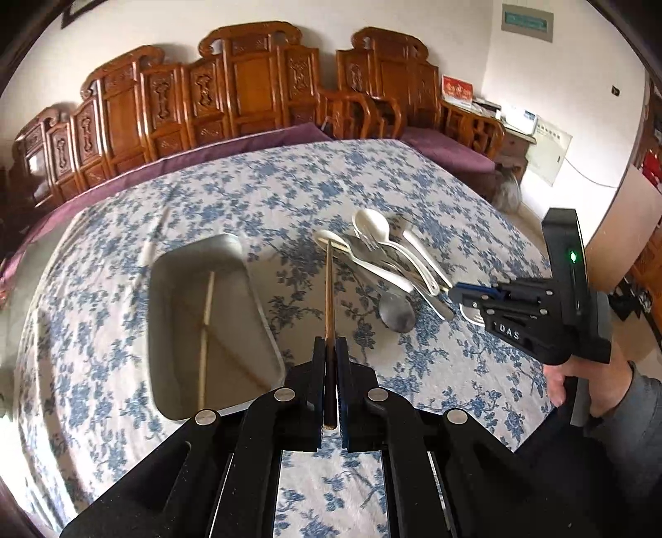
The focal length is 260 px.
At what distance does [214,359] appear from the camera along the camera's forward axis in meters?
0.24

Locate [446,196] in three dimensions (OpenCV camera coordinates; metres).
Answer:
(0.250, -0.185, 0.488)

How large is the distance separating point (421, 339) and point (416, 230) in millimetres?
203

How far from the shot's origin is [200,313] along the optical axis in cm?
27.4

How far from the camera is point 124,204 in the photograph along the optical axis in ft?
1.49

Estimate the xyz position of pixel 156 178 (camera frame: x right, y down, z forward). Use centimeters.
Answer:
(-47.1, -27.8, 52.8)

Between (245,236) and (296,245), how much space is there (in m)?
0.08

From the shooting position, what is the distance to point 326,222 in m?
0.40

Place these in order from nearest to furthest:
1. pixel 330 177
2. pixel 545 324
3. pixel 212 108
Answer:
1. pixel 545 324
2. pixel 330 177
3. pixel 212 108

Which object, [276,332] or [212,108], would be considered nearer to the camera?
[276,332]

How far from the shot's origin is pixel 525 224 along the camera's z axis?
1.41 meters

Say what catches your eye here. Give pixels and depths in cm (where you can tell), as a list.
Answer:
- blue-flowered white tablecloth (124, 373): 21.2 cm
- pale chopstick (207, 306): 28.1 cm
- rectangular grey metal tray (265, 327): 27.0 cm
- thin brown wooden chopstick (329, 289)

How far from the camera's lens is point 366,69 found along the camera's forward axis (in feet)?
3.39

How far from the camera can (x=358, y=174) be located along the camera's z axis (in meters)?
0.52

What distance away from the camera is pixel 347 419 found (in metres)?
0.07

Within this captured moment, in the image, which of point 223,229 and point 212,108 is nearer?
point 223,229

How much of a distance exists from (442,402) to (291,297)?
206 millimetres

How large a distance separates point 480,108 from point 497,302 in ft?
5.95
